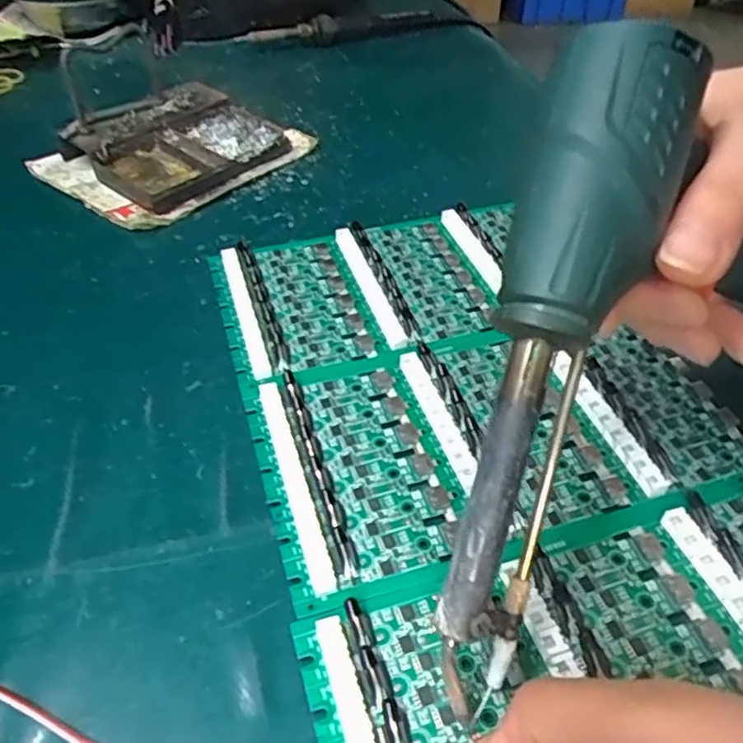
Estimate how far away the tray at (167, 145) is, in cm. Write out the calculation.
Opposite edges: (24, 163), (317, 141)
Actual size ≈ 19.2 cm
Apparent size = √((317 − 24)² + (163 − 141)²) = 294 px
Focal length ≈ 660 px
Depth = focal length × actual size ÷ apparent size = 660 × 19.2 ÷ 294 = 43.1 cm
